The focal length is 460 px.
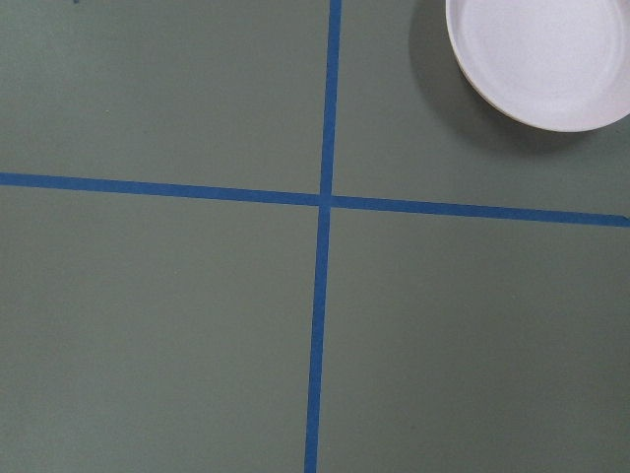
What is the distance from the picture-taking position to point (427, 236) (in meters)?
0.388

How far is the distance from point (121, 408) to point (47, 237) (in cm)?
14.8

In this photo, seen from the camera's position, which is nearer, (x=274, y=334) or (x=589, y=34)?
(x=274, y=334)

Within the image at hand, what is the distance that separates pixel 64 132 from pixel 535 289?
0.414m

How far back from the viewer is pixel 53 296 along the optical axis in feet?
1.191

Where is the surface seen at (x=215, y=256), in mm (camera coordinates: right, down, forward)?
(-82, 15, 374)

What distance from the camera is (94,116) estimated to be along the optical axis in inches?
14.64

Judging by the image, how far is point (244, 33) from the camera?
1.260ft

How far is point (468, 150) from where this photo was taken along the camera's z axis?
394 mm

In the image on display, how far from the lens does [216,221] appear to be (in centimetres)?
37.5

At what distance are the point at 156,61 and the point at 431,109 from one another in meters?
0.235

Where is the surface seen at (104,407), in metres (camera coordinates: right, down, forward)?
(-0.167, 0.134, 0.362)

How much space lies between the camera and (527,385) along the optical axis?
38.9 centimetres

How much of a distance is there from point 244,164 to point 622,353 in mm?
365

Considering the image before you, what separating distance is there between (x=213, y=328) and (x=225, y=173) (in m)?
0.127

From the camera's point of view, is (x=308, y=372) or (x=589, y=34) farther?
(x=589, y=34)

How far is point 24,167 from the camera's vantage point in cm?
36.6

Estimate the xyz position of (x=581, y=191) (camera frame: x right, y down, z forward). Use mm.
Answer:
(233, -41, 400)

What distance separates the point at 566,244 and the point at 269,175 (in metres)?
0.264

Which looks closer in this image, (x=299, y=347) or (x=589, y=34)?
(x=299, y=347)

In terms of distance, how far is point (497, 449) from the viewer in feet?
1.261
